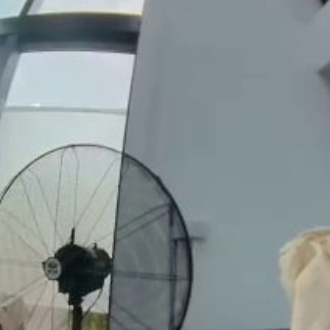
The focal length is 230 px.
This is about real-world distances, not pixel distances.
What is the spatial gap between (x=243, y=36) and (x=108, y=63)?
0.909m

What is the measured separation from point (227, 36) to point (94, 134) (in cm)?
102.3

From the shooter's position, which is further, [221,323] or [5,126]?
[5,126]

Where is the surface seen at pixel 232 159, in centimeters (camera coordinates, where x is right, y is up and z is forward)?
(33.9, 3.5, 119.9)

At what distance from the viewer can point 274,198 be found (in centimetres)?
117.4

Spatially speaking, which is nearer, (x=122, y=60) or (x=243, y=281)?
(x=243, y=281)

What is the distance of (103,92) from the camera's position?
1.619m

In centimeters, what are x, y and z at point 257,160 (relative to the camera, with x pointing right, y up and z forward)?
(47.8, 3.5, 122.1)

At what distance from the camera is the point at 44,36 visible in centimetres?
163.9

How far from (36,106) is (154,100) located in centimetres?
86.0

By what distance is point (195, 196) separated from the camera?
110.9 centimetres

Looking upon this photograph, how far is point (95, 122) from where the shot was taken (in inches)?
60.50

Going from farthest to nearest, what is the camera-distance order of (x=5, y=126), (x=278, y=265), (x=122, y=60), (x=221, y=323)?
(x=122, y=60) → (x=5, y=126) → (x=278, y=265) → (x=221, y=323)

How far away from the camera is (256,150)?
123.9 cm

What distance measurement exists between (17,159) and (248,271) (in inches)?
59.39

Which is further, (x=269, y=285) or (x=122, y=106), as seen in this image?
(x=122, y=106)

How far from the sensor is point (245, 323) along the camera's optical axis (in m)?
0.942

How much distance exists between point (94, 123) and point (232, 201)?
0.984 m

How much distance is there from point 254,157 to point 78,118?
1092mm

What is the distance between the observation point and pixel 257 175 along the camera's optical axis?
47.12 inches

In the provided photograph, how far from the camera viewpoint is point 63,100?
156.7 cm

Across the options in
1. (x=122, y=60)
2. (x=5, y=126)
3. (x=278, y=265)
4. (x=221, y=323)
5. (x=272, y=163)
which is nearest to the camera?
(x=221, y=323)

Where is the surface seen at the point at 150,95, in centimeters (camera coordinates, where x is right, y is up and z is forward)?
(-7.2, 35.5, 124.3)
